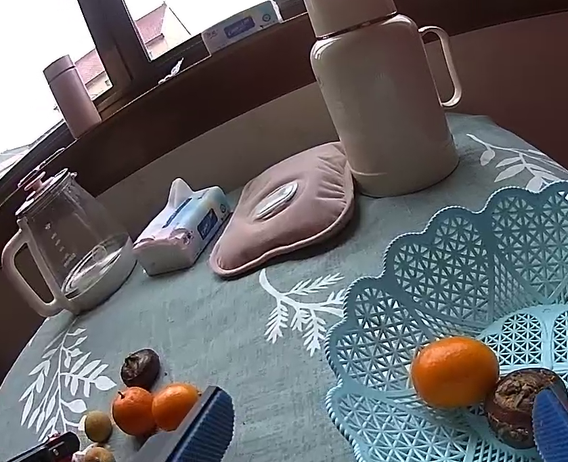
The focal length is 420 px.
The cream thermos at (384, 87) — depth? 39.0 cm
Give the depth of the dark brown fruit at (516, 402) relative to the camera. 15.0 cm
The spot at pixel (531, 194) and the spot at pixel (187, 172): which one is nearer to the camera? the spot at pixel (531, 194)
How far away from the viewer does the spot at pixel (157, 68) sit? 79.7 cm
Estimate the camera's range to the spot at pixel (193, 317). 40.7 cm
